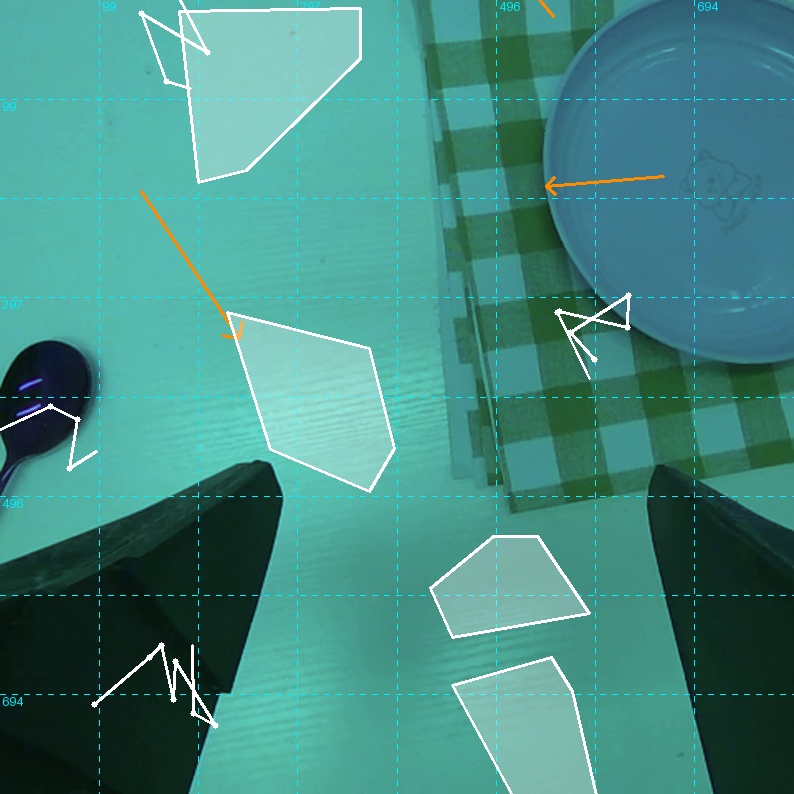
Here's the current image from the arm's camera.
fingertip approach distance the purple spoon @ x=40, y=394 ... 10 cm
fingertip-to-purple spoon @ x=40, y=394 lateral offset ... left by 19 cm
